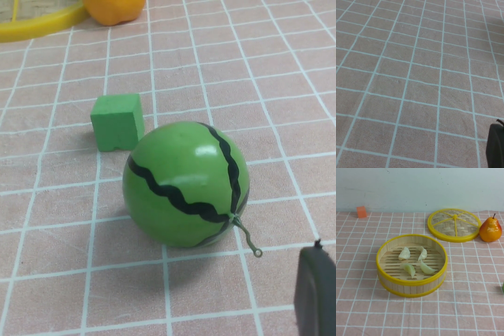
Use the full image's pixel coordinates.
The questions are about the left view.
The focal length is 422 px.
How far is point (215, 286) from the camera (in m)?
0.249
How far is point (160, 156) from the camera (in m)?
0.230
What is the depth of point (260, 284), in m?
0.247
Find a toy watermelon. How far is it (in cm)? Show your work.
Pixel: (186, 184)
Endpoints: (175, 122), (196, 246)
Apparent size = √((196 - 175)² + (246 - 122)²) = 126 px
True size ≈ 7.3 cm
Depth = focal length · true size / apparent size = 422 · 7.3 / 126 = 24.4 cm
